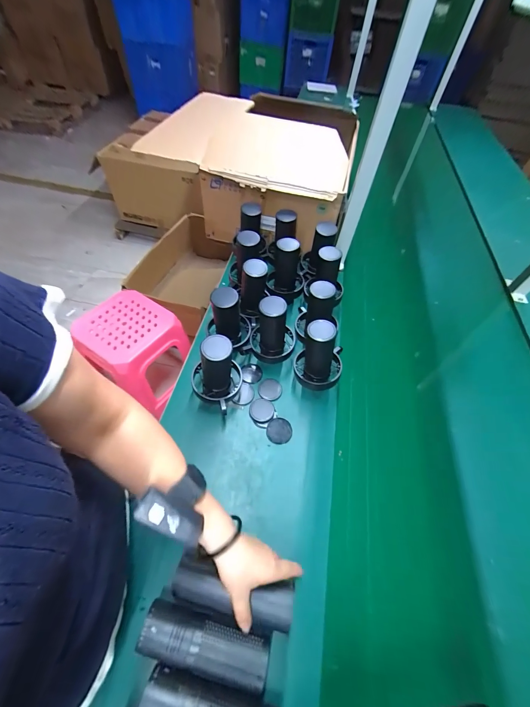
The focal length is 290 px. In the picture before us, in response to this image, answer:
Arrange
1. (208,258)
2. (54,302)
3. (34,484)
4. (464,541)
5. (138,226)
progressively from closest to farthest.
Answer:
(34,484) < (54,302) < (464,541) < (208,258) < (138,226)

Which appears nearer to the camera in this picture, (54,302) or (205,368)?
(54,302)

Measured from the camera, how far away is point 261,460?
546 mm

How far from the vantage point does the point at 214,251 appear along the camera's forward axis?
1.674m

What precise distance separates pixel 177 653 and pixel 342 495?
2.498ft

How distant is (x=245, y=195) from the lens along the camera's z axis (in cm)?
76.9

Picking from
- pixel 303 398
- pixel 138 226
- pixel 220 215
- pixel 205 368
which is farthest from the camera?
pixel 138 226

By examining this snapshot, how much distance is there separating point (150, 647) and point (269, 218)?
898 millimetres

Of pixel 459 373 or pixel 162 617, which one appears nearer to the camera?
pixel 162 617

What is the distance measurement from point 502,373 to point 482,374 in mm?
70

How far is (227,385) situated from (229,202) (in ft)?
1.763

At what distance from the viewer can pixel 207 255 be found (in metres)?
1.711

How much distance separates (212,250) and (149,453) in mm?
1534

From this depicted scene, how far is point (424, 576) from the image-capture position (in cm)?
116.8

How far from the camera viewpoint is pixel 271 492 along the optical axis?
0.513 meters

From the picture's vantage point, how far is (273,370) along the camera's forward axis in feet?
2.167

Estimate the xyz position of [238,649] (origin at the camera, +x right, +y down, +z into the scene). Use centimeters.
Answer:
(-3.3, 37.2, 36.3)

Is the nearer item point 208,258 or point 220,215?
point 220,215

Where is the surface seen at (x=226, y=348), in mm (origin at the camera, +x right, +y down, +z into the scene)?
(-65, -8, 481)

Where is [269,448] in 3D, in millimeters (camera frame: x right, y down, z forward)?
(9, 185, 560)

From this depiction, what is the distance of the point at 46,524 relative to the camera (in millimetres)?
177

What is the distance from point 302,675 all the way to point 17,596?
1.470 ft

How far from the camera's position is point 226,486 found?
0.513 metres
